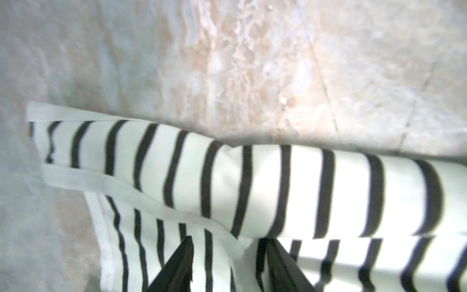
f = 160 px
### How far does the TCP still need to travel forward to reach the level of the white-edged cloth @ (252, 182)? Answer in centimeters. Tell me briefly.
That'd be 0.5cm.

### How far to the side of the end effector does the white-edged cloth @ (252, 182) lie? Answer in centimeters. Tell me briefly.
Something like 1.2cm right.

